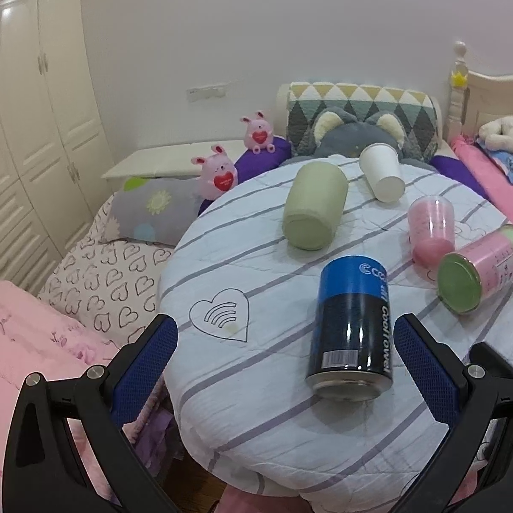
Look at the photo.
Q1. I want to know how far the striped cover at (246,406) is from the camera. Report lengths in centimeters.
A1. 18.1 cm

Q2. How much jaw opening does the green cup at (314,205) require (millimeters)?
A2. 71 mm

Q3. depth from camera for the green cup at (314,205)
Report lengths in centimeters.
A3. 29.4 cm

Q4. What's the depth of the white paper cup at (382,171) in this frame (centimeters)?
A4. 37.2 cm

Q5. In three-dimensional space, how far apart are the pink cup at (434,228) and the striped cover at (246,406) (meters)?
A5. 0.263 m

